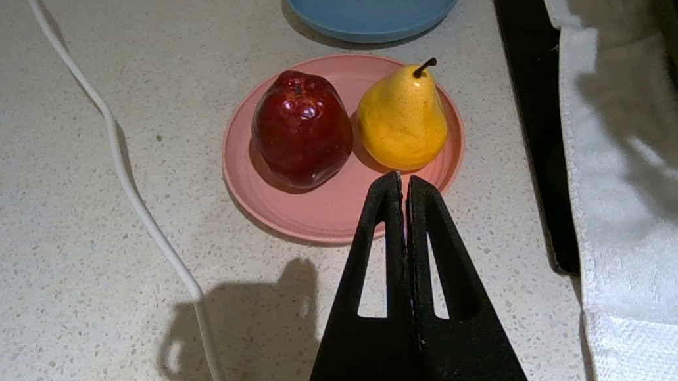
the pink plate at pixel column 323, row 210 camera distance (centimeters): 35.2
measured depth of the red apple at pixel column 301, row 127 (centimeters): 30.5
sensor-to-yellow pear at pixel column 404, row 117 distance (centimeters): 31.4
